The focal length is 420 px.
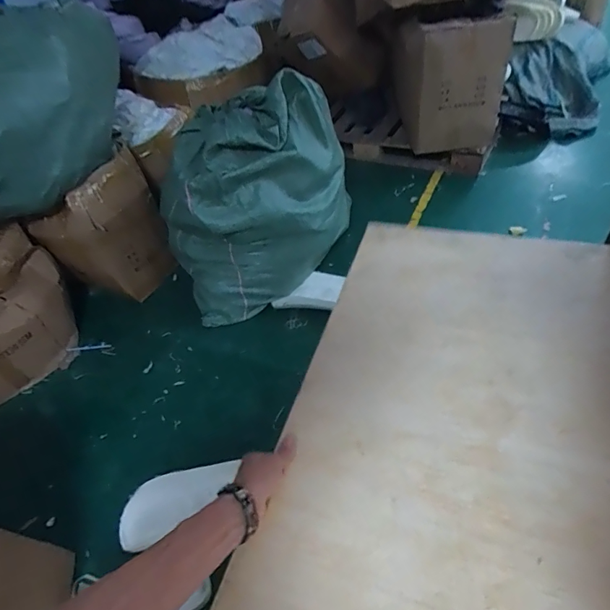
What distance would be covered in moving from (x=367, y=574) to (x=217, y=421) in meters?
1.029

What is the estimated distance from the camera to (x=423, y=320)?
2.444 feet

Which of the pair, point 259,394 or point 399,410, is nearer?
point 399,410

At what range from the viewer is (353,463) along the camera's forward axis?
0.574m

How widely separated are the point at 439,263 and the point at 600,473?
440mm

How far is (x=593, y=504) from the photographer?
514 millimetres

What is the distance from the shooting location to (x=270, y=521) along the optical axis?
0.520 m

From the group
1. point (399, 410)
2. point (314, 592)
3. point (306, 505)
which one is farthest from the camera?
point (399, 410)

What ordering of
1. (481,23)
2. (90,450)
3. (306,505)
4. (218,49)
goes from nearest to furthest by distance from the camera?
1. (306,505)
2. (90,450)
3. (481,23)
4. (218,49)

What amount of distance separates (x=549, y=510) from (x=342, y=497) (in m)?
0.251

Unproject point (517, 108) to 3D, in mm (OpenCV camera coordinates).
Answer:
(1200, -1111, 2384)

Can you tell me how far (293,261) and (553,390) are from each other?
107.1 cm

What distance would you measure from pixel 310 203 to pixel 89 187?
0.803 metres

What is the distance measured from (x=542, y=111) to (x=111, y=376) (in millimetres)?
2610

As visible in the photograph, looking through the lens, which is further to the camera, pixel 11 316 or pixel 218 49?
pixel 218 49

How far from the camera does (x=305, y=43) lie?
2239 millimetres

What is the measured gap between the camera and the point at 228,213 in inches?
54.96

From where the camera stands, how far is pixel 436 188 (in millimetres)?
2125

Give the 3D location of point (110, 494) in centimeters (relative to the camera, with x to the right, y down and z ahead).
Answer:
(-60.1, 58.7, 130.9)

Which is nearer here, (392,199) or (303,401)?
(303,401)

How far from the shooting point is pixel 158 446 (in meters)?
1.392

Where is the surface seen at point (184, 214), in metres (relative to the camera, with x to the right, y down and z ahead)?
(-0.418, -0.315, 1.470)

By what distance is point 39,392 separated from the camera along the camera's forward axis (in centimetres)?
159.8
